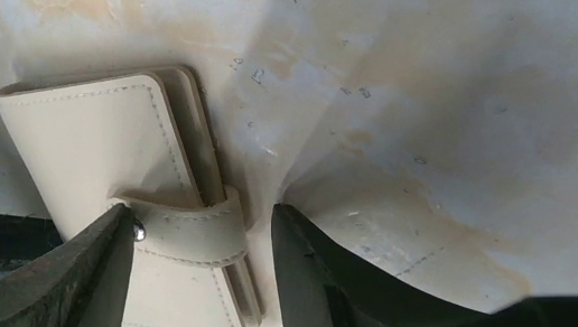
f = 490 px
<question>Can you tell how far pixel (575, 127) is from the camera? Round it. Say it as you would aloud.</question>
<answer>eleven centimetres</answer>
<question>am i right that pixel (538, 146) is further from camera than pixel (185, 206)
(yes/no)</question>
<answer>no</answer>
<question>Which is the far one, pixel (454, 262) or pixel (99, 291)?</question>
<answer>pixel (454, 262)</answer>
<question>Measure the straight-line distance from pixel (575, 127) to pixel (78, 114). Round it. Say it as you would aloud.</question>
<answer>thirteen centimetres</answer>
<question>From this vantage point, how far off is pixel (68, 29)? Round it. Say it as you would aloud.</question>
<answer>fifteen centimetres</answer>
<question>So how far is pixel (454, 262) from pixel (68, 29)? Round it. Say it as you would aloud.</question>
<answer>thirteen centimetres</answer>
